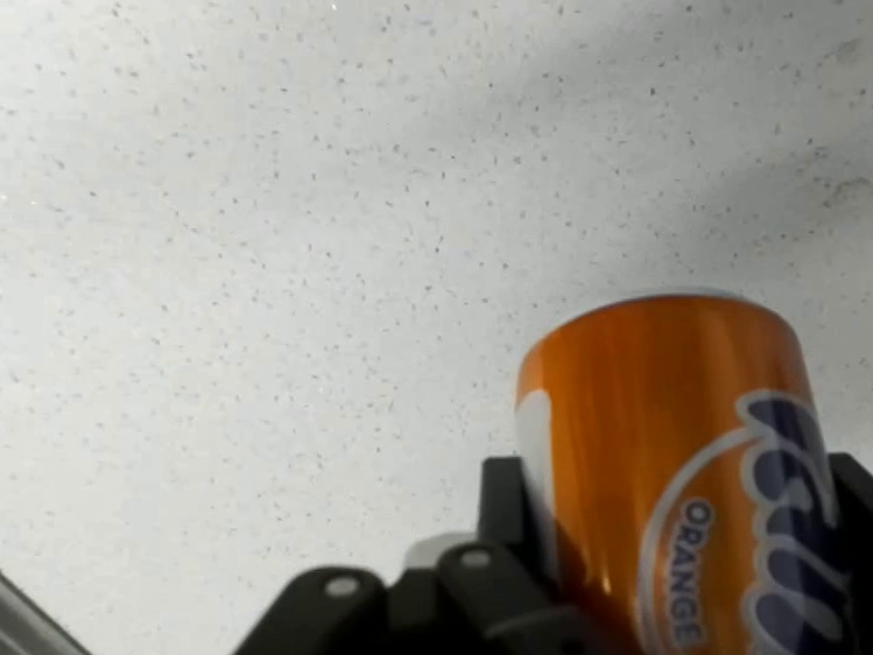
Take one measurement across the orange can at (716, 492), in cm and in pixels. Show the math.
Actual size ≈ 4.9 cm
Edges: (539, 521), (830, 475)
Size in the image = √((830 - 539)² + (521 - 475)²) = 295 px
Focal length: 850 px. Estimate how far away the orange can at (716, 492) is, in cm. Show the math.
Distance = focal length × actual size / size in the image = 850 × 4.9 / 295 = 14.1 cm
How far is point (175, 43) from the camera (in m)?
0.352
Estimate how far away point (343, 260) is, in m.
0.405
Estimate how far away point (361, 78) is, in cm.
36.0
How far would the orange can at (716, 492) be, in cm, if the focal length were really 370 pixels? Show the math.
Distance = focal length × actual size / size in the image = 370 × 4.9 / 295 = 6.1 cm
